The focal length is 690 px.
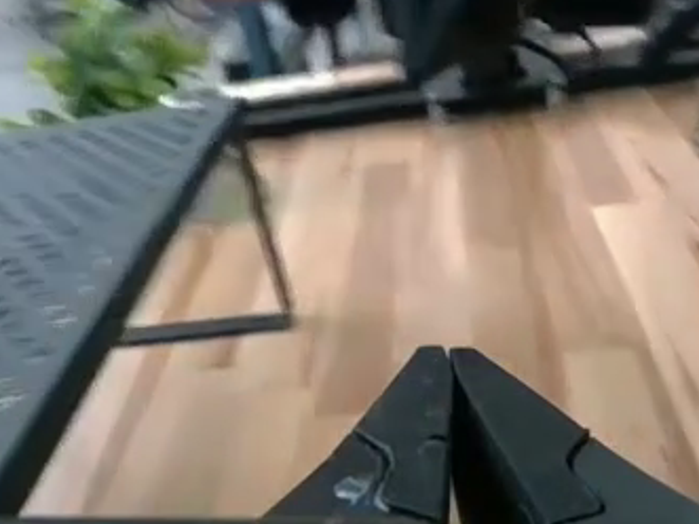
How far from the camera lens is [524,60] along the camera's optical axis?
25.50 inches

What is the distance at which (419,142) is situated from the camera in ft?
2.010

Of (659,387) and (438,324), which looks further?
(438,324)

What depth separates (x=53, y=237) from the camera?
0.255m

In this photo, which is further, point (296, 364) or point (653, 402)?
point (296, 364)

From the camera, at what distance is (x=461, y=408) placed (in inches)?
3.34

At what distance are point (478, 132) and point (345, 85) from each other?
0.573ft

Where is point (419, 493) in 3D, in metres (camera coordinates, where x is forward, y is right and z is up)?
(0.063, 0.007, -0.021)

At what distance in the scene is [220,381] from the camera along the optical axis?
38.5 cm

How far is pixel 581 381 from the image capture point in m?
0.329

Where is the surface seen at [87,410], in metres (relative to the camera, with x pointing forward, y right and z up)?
(0.385, -0.144, -0.083)

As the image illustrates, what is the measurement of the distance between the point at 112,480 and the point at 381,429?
299 mm

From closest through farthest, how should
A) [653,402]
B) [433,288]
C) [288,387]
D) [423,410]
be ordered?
[423,410] < [653,402] < [288,387] < [433,288]

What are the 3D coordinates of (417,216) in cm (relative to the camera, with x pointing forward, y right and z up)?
(50.0, 5.0, 3.3)

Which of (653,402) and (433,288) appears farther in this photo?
(433,288)

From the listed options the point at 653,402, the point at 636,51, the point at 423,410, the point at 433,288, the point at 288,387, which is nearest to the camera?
the point at 423,410

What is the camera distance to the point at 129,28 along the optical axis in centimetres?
58.0

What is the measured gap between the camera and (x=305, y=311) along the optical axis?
426 mm

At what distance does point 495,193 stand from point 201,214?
0.764 ft

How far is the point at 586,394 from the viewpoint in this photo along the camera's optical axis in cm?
32.1

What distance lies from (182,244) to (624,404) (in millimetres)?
350

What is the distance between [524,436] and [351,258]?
394 mm

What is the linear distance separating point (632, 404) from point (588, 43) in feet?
1.521
